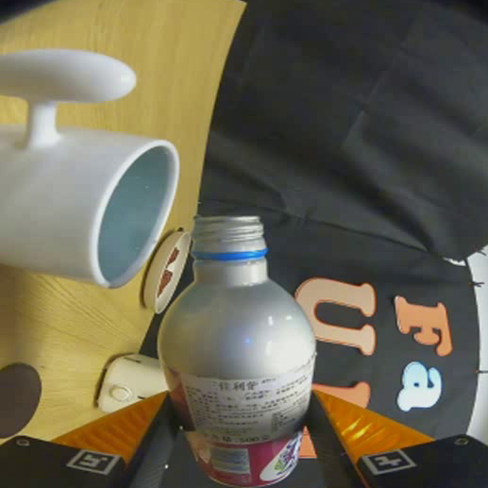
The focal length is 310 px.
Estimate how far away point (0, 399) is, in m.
0.18
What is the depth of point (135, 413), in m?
0.12
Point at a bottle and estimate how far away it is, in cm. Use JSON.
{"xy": [235, 342], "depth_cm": 10.1}
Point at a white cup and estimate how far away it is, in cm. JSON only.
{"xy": [47, 209], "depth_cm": 7.5}
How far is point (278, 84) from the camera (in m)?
0.58
